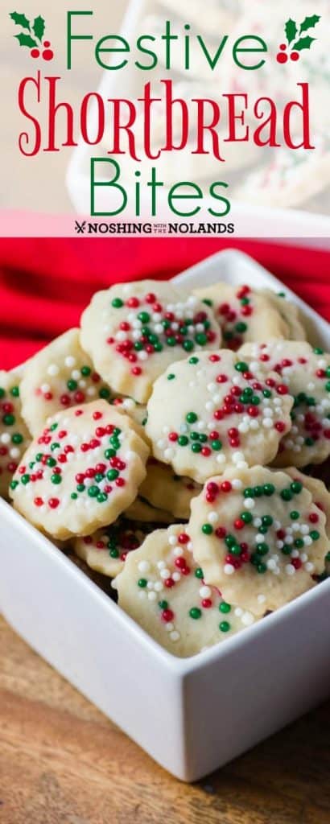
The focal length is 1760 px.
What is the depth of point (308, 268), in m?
0.559
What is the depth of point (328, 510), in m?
0.453
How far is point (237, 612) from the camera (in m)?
0.435
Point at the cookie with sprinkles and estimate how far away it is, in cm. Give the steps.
Location: (216, 415)
Opposite edges: (146, 423), (291, 405)
Size in the image = √((291 - 146)² + (423 - 405)²) = 146 px
Physical size ≈ 3.8 cm
Distance from the camera = focal length × physical size / size in the image = 1760 × 3.8 / 146 = 45.8 cm
